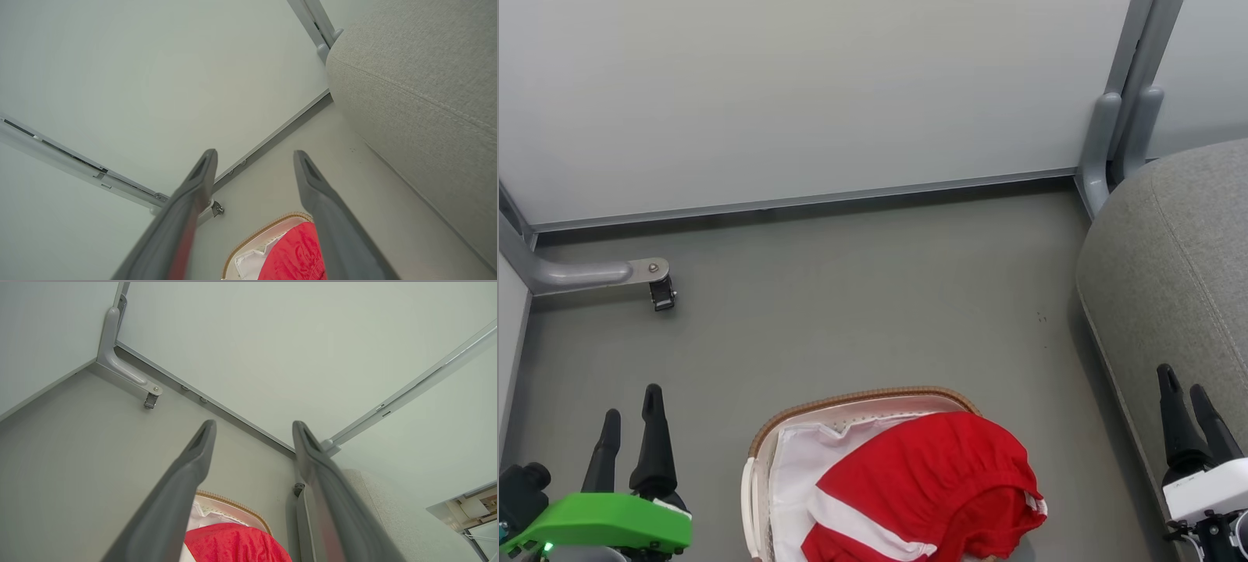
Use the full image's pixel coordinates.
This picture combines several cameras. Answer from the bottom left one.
**Compute the depth of the clothing at (232, 542) in camera coordinates. Give it in centimeters. Tell me briefly.**
The clothing at (232, 542) sits about 40.0 cm away.

**Which lies at the greater depth: point (64, 367) or point (164, 319)? Tell me briefly.**
Point (164, 319) is further away.

**Length of the straight line joining point (286, 517) and the clothing at (232, 542), in centimeters? Tell me briefly.**
Straight line: 39.6 cm.

**Estimate the distance between the camera and point (192, 414). Give it in centimeters. Tell me briefly.**
76.9 cm from the camera.

**What's the camera depth reading for point (338, 412), in centimeters? Tell me briefly.**
Point (338, 412) sits about 78.8 cm away.

